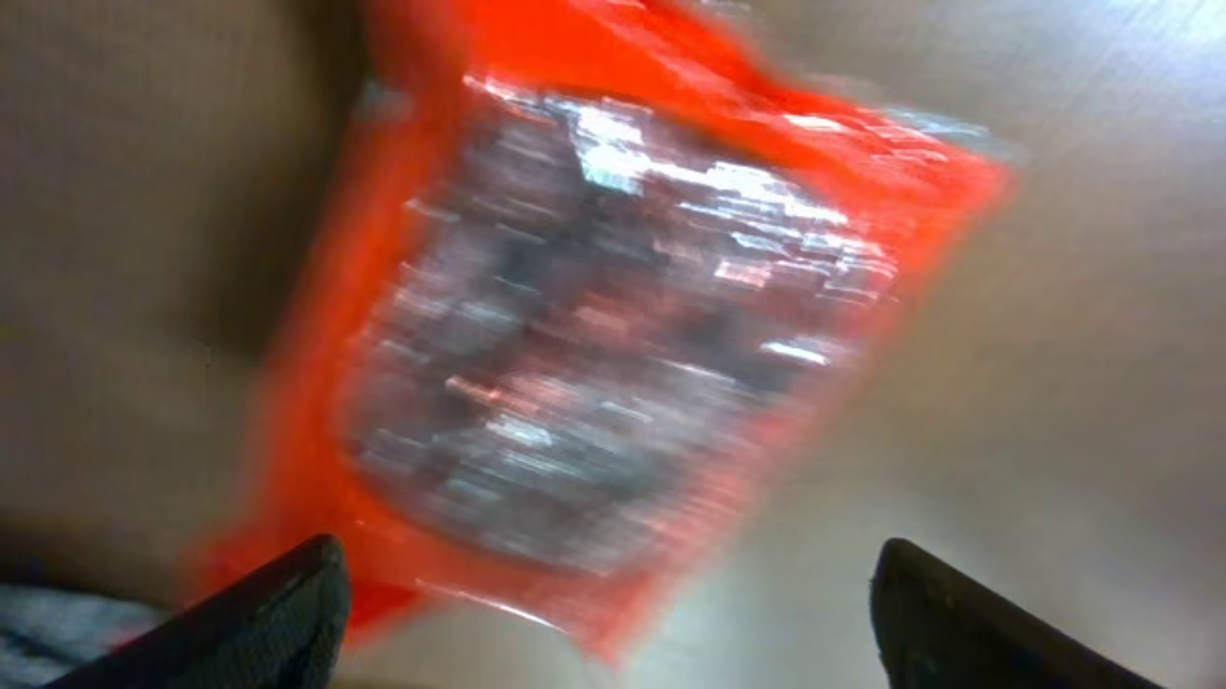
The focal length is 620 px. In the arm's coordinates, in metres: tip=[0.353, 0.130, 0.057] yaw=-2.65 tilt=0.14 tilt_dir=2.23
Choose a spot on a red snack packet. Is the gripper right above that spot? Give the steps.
Red snack packet: at (615, 328)
Where the gripper would land: (602, 339)
Error right in the image: about 0.004 m
Error up in the image: about 0.003 m
Image right, in the arm's axes = (cos(yaw), sin(yaw)) = (cos(-2.65), sin(-2.65)) = (-0.882, -0.472)
Image up, in the arm's axes = (-sin(yaw), cos(yaw)) = (0.472, -0.882)
Move = error right * image right + error up * image up = 0.004 * (-0.882, -0.472) + 0.003 * (0.472, -0.882) = (-0.002, -0.005) m
Goal = tip + move = (0.353, 0.130) + (-0.002, -0.005) = (0.351, 0.125) m
Distance to move = sqrt((-0.002)^2 + (-0.005)^2) = 0.005 m
Lined up (within 0.02 m)? 0.005 < 0.02, so yes
